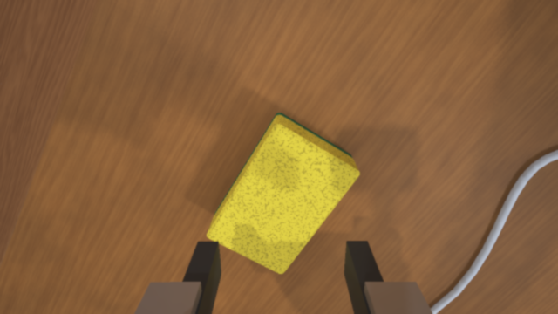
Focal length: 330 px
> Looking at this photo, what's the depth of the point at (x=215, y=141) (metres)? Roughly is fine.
0.24 m.
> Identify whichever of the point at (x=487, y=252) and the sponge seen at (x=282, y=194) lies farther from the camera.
The point at (x=487, y=252).
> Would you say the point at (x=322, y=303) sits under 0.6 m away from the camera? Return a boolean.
True
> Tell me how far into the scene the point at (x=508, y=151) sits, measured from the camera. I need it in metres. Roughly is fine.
0.24 m.
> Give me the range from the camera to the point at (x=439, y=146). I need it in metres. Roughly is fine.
0.24 m.
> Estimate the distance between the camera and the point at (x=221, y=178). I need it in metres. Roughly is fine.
0.25 m.
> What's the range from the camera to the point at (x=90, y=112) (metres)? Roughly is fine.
0.23 m.
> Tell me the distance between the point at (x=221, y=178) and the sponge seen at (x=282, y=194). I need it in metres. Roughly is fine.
0.06 m.
